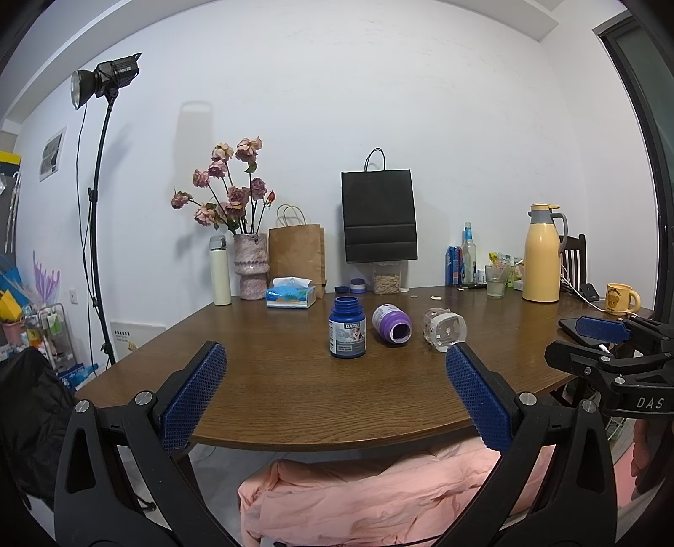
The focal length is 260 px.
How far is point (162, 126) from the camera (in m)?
0.908
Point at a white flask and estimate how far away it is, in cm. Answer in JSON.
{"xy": [220, 272], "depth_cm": 81.0}
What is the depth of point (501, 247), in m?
1.036
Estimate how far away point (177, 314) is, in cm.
100.7
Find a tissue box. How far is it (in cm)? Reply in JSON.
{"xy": [291, 293], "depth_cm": 76.4}
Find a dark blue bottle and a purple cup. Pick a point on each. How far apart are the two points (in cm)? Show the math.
Dark blue bottle: pixel (348, 327), depth ≈ 41.1 cm
Purple cup: pixel (392, 324), depth ≈ 44.9 cm
Gap across the image ≈ 8.1 cm
Depth gap = 44.9 − 41.1 = 3.8 cm
Total distance = √(gap across the image² + depth gap²) = √(8.1² + 3.8²) = 8.9 cm
